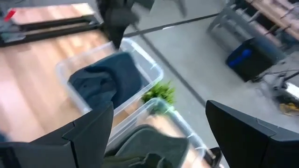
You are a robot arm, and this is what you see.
find the forward offset of the dark grey hat @ (149, 144) from the fingertips along the approach axis
In inches, please. Roughly is fine. Say it as you would aloud.
nine inches

Shift needed to aim at the dark grey hat @ (149, 144), excluding any forward motion? In inches, please. Roughly is fine. Say it as you would aloud.
zero inches to the left, ten inches down

